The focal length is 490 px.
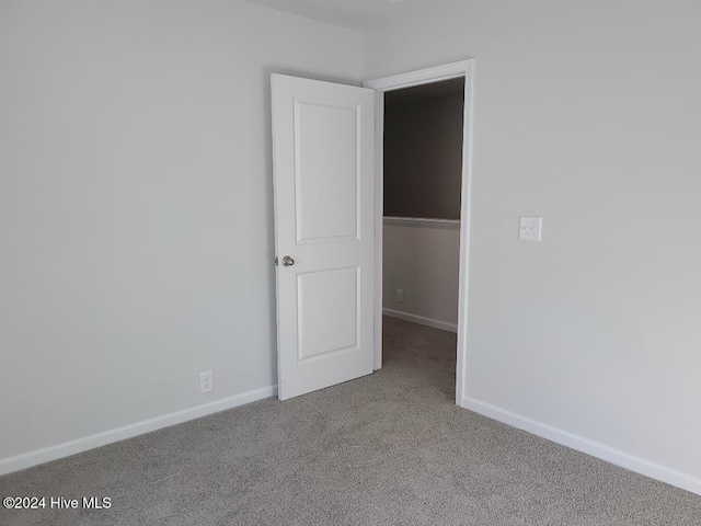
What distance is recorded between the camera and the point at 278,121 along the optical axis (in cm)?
284

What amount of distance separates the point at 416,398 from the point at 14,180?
2.45 metres

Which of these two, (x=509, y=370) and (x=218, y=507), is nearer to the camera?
(x=218, y=507)

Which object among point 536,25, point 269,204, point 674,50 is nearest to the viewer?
point 674,50

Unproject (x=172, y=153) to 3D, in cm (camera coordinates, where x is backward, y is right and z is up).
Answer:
(-261, -94, 58)

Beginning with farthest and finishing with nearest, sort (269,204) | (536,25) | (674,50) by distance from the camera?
(269,204) > (536,25) > (674,50)

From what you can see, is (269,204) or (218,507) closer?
(218,507)

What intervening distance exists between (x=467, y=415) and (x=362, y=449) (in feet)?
2.41

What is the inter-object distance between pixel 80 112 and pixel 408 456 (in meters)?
2.28

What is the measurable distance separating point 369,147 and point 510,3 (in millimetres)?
1171

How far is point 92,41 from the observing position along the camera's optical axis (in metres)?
2.31

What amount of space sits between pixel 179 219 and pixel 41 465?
136cm

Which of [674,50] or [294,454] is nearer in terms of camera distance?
[674,50]

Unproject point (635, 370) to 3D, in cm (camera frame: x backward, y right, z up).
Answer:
(-226, 131, -50)

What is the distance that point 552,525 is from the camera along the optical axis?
6.32 feet

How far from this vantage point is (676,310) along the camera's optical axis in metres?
2.12

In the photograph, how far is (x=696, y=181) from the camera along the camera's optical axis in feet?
6.63

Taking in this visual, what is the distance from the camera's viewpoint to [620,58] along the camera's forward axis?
85.8 inches

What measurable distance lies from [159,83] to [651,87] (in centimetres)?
232

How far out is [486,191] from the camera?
9.00ft

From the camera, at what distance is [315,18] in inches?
119

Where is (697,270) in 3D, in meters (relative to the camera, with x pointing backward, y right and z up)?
(-2.05, 1.45, -0.03)

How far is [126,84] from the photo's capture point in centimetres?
243
